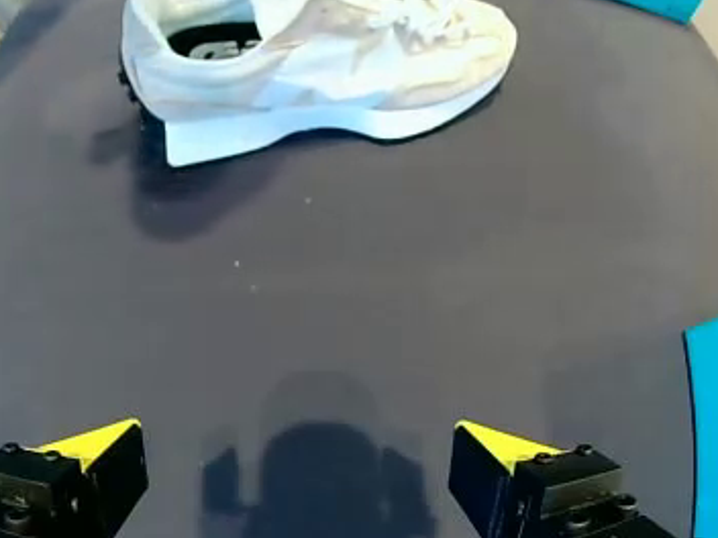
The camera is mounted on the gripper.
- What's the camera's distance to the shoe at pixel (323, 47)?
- 216 mm
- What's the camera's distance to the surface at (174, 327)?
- 245 mm
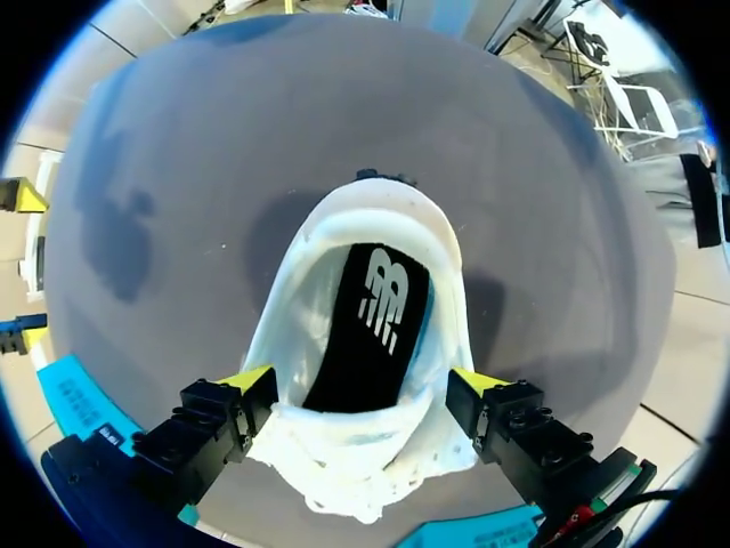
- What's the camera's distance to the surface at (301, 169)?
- 176 mm
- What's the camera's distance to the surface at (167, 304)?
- 185 mm
